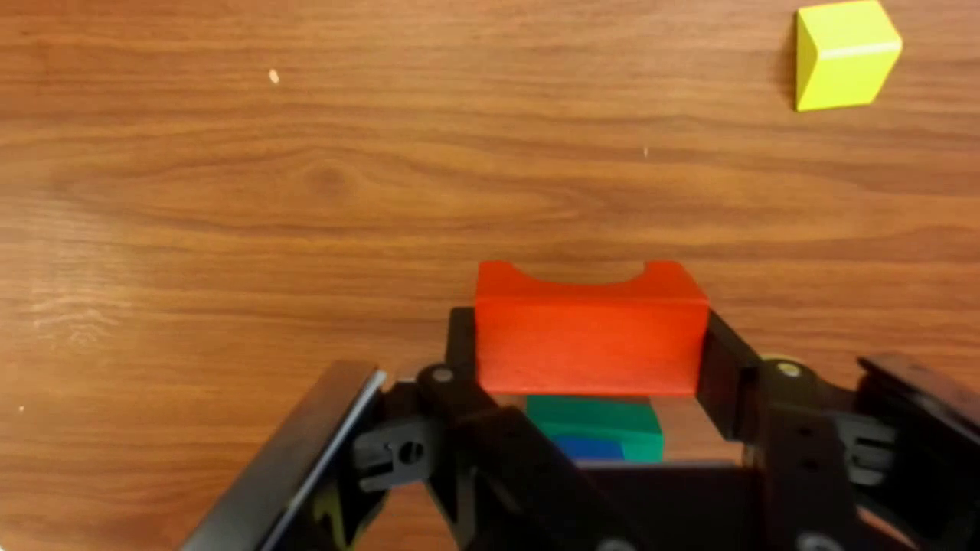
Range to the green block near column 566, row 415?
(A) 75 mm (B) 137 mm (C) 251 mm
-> C
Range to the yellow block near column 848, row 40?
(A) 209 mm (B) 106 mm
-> A
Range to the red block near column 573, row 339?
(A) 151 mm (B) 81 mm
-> A
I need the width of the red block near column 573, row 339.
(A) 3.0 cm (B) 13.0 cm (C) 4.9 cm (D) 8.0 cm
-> A
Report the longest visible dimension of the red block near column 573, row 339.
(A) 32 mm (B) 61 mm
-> B
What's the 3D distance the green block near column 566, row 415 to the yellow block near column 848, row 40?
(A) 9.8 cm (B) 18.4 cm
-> B
